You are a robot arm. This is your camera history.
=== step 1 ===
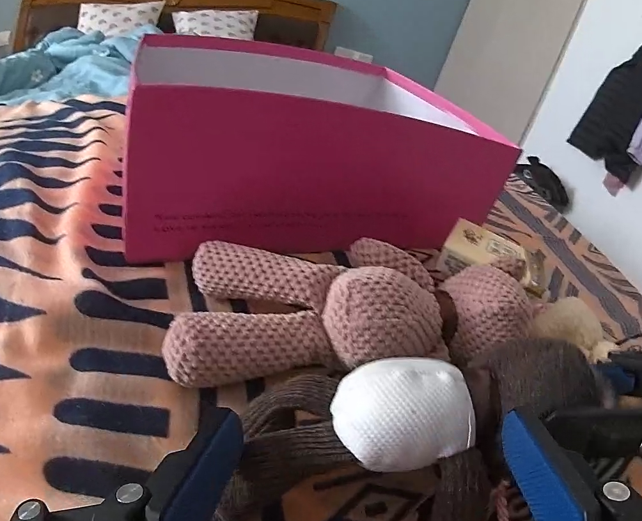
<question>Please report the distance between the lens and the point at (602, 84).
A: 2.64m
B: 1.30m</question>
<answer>B</answer>
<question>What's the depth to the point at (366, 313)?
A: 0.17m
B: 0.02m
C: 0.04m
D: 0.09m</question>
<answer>A</answer>
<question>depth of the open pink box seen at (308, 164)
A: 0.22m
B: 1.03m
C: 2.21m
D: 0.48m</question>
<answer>A</answer>
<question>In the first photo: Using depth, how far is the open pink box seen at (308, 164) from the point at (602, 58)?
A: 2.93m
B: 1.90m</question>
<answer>B</answer>
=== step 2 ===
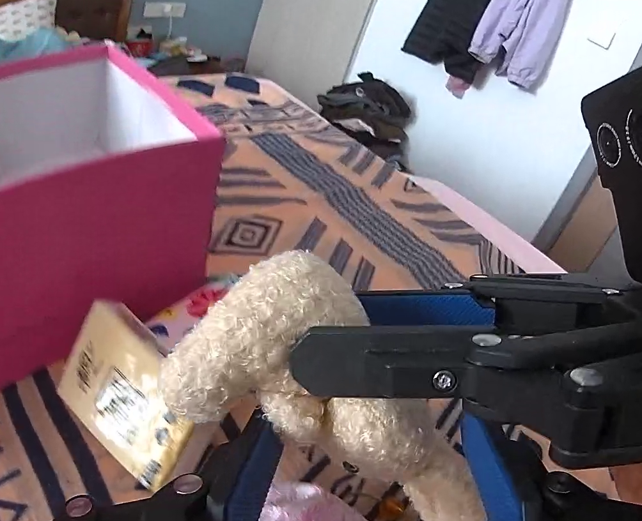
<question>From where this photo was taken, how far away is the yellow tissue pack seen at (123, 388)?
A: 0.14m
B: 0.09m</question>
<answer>A</answer>
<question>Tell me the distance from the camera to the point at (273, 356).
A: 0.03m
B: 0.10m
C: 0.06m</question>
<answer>B</answer>
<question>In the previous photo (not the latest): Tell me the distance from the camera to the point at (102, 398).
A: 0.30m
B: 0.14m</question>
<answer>B</answer>
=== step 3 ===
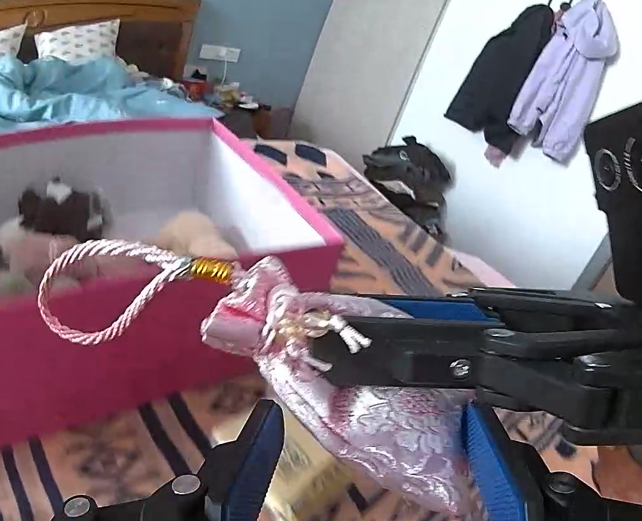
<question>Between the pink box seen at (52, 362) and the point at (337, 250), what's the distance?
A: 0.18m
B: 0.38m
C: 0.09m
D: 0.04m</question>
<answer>A</answer>
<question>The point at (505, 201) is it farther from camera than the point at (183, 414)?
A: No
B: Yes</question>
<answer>B</answer>
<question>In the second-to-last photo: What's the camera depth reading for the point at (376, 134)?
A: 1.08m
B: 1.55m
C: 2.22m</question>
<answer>B</answer>
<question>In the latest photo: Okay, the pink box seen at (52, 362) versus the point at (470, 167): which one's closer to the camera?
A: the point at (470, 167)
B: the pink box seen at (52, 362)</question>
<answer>B</answer>
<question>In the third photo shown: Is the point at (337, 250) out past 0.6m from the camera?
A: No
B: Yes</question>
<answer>A</answer>
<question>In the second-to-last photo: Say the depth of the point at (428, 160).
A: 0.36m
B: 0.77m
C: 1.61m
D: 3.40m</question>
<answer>C</answer>
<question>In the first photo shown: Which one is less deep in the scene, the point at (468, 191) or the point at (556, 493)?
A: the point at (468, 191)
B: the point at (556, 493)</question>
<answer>B</answer>
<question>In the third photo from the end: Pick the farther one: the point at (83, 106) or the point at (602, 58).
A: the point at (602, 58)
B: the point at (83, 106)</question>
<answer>A</answer>
